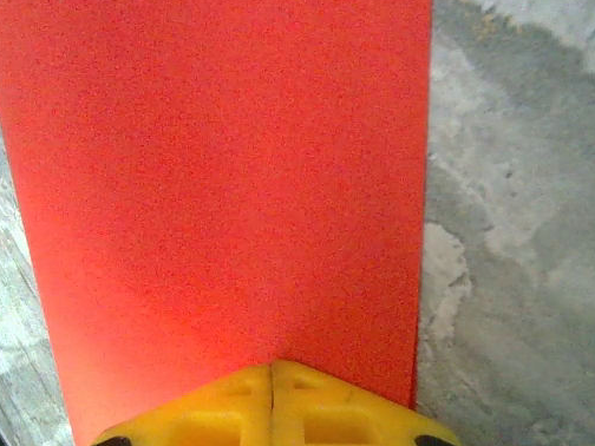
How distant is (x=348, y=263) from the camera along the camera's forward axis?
2.95 inches

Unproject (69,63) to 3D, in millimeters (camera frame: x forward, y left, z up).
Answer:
(119, 62, 43)

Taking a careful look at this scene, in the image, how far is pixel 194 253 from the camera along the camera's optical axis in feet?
0.334

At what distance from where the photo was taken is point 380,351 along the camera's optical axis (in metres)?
0.075

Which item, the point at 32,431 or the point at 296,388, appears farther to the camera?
the point at 32,431

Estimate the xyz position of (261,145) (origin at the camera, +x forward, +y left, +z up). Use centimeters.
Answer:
(8.0, 0.6, 1.4)

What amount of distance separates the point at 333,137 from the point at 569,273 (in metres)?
0.035

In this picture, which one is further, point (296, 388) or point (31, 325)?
point (31, 325)

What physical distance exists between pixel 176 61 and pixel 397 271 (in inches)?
2.28

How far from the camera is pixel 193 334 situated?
111 mm

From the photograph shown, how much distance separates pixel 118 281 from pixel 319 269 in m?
0.077

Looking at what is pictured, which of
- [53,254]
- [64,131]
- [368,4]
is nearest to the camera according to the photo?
[368,4]

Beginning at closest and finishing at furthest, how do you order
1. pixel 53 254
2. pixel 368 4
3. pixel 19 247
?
1. pixel 368 4
2. pixel 53 254
3. pixel 19 247

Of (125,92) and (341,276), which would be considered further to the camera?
(125,92)

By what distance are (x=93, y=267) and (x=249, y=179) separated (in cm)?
8.2

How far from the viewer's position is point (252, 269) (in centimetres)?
9.0

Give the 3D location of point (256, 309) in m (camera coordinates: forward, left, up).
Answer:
(0.093, 0.008, -0.017)

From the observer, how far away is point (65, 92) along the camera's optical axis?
4.94 inches

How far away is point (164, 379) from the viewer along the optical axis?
128 mm

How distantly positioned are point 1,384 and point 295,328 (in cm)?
30.3

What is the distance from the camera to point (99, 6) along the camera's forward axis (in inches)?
3.98

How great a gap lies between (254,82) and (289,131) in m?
0.011

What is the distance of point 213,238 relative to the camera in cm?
9.6
